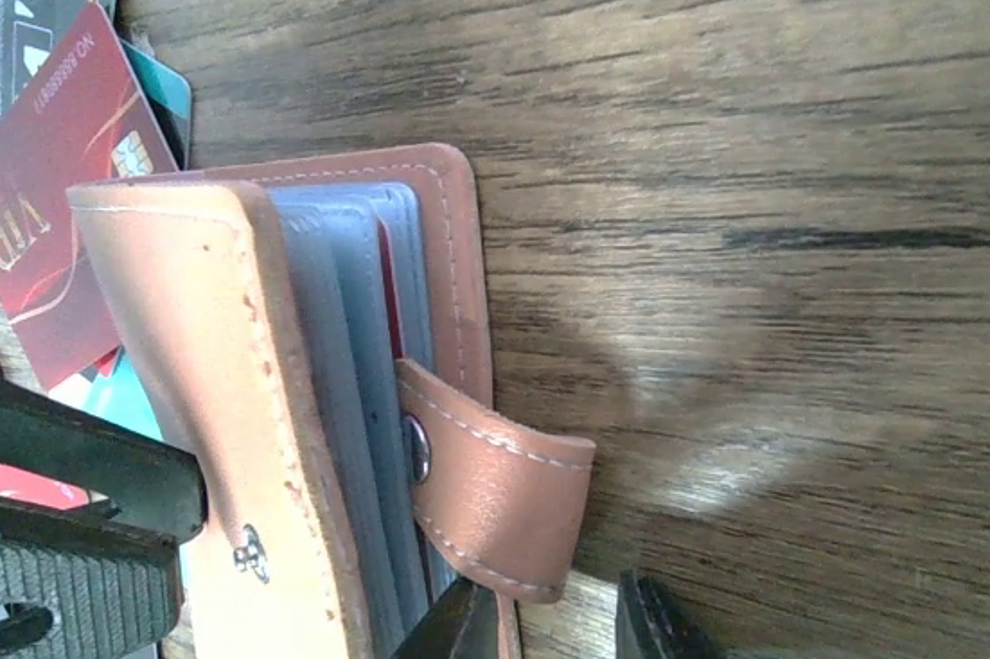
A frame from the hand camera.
Should a stitched panorama frame go on the left or right edge to reveal more space on the red VIP card at pixel (79, 124)'s side of the gripper?

left

Is the red VIP card at pixel (79, 124) closer to the image's right edge than to its left edge?

no

